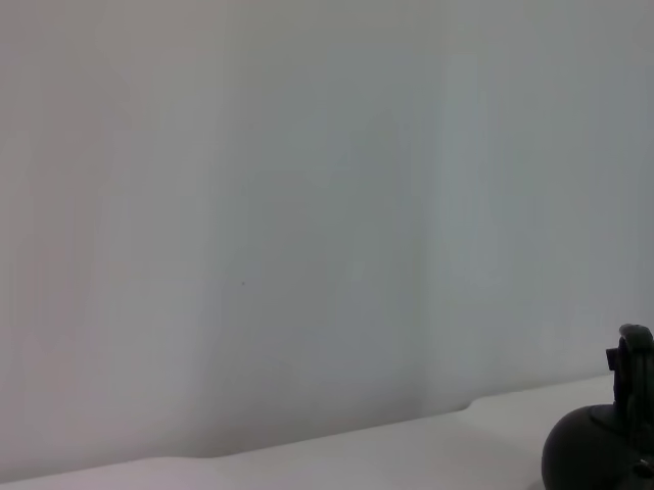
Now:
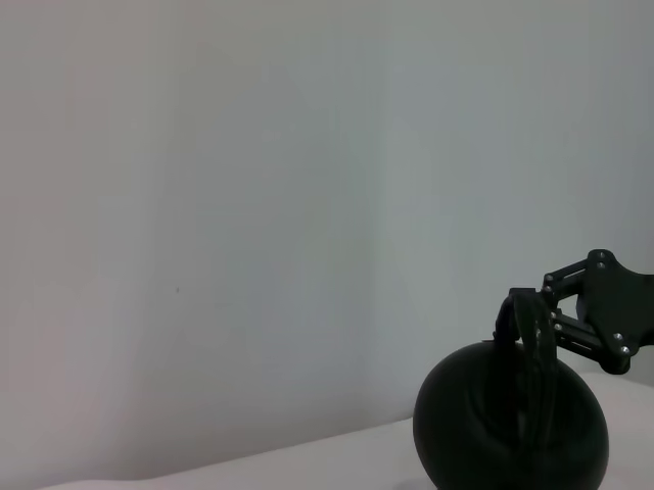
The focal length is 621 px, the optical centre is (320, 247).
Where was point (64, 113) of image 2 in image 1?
[145, 125]
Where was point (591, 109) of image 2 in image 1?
[652, 106]
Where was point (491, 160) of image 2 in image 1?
[548, 159]
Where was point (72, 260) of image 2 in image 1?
[151, 258]
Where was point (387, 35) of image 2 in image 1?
[444, 40]
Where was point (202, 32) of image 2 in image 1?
[268, 45]
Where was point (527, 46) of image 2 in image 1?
[586, 45]
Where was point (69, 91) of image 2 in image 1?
[150, 104]
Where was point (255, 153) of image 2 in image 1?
[316, 157]
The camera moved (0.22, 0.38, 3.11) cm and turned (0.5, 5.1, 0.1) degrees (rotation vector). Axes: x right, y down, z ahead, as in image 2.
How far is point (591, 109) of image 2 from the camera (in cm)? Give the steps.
Match in image 1: (652, 106)
Lens distortion: small
Without the rotation = (652, 106) rotated by (-0.5, -5.1, -0.1) degrees = (583, 117)
Disparity in x = 583 - 591 = -8 px, too small to triangulate
Estimated depth ≈ 87.6 cm
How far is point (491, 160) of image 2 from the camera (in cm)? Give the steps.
Match in image 1: (548, 159)
Lens distortion: small
Without the rotation = (548, 159) rotated by (-0.5, -5.1, -0.1) degrees = (487, 167)
Disparity in y = 167 - 160 = 7 px, too small to triangulate
Estimated depth ≈ 77.0 cm
